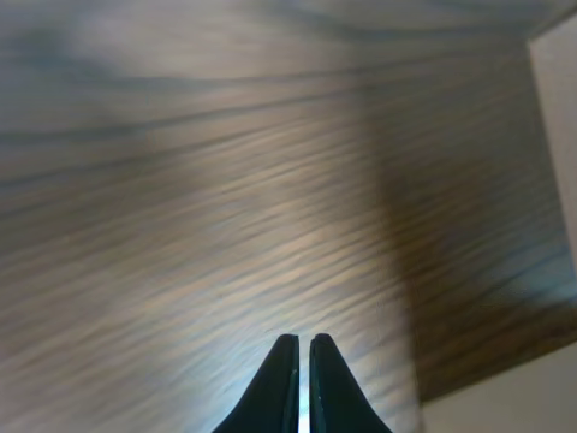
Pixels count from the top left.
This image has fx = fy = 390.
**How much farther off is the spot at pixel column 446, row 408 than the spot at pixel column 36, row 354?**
4.9 centimeters.

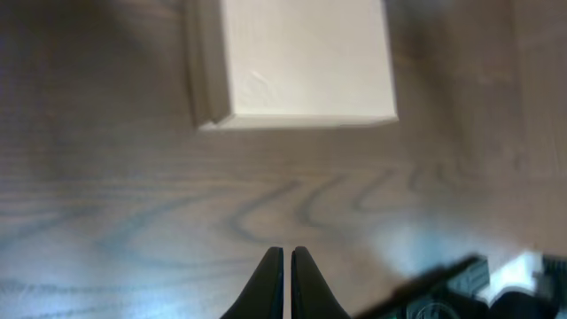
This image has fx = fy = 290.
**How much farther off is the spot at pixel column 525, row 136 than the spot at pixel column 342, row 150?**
40.5 centimeters.

